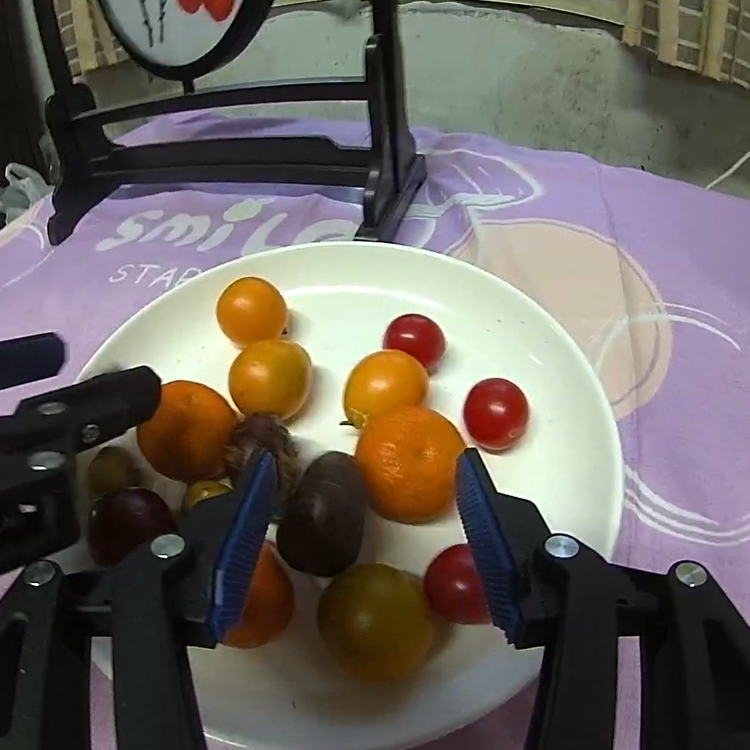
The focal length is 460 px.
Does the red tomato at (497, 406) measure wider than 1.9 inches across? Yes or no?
No
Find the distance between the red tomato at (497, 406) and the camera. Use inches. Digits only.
7.2
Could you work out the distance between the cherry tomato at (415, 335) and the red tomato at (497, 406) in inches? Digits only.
2.1
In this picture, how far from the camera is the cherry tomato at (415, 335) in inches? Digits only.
8.4
